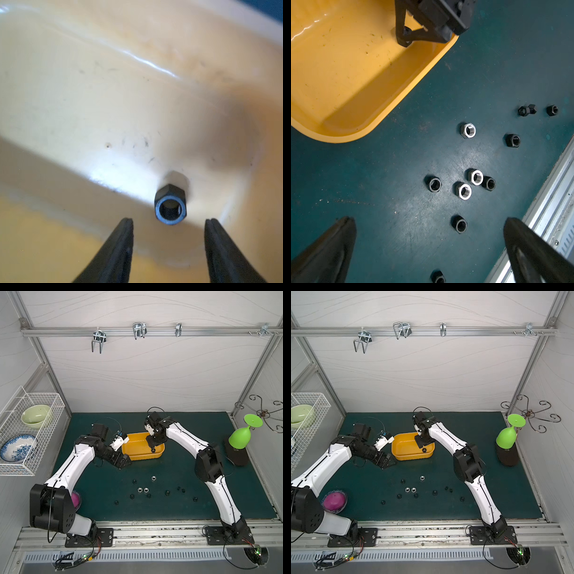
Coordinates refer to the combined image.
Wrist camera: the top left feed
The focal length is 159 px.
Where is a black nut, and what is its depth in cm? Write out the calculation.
Pixel: (171, 205)
Edges: (154, 204), (186, 204)
Size in the image = 186 - 154 = 32 px
Actual size ≈ 2.4 cm
Distance from the camera = focal length * actual size / size in the image = 159 * 2.4 / 32 = 11.9 cm
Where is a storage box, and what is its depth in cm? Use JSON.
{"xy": [81, 98], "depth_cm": 12.2}
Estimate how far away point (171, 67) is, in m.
0.117
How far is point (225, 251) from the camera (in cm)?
6.9
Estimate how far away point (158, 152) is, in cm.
12.7
